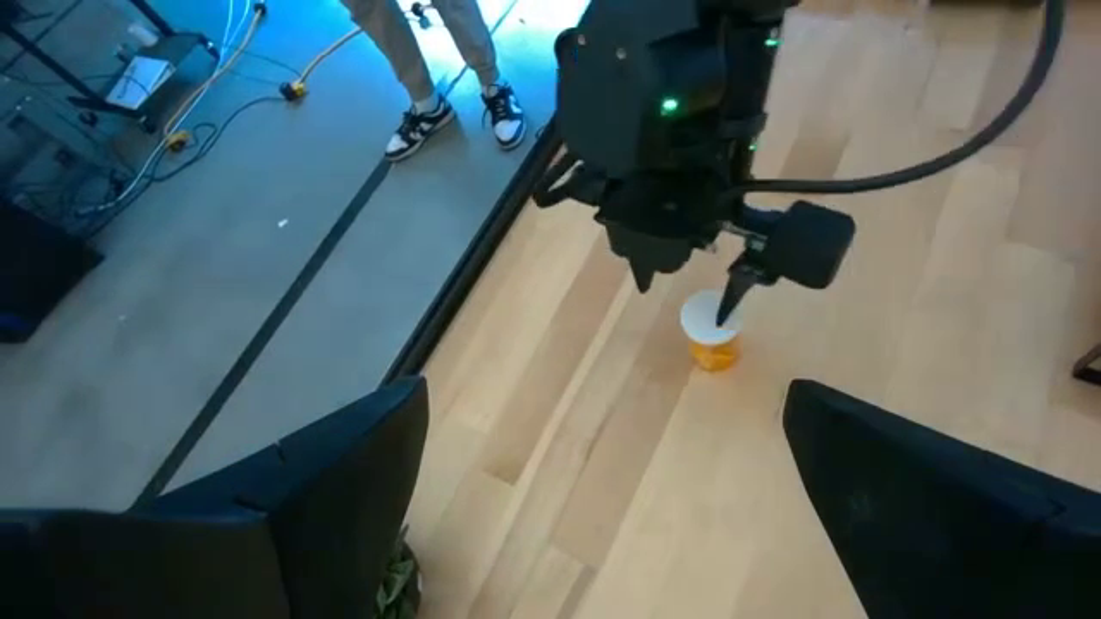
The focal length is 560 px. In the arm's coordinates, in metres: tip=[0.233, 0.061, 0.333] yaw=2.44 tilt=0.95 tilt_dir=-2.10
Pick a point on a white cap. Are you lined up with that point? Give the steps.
White cap: at (709, 332)
Spot straight below the gripper: (688, 601)
Error right in the image ≈ 0.040 m
Error up in the image ≈ 0.171 m
Image right, in the arm's axes = (cos(yaw), sin(yaw)) = (cos(2.44), sin(2.44)) = (-0.764, 0.645)
Image up, in the arm's axes = (-sin(yaw), cos(yaw)) = (-0.645, -0.764)
Move = error right × image right + error up × image up = 0.040 × (-0.764, 0.645) + 0.171 × (-0.645, -0.764) = (-0.141, -0.105) m
New position = tip + move = (0.233, 0.061) + (-0.141, -0.105) = (0.092, -0.044) m
Length of the move = √((-0.141)² + (-0.105)²) = 0.176 m
Lined up (within 0.02 m)? 0.176 ≥ 0.02, so no
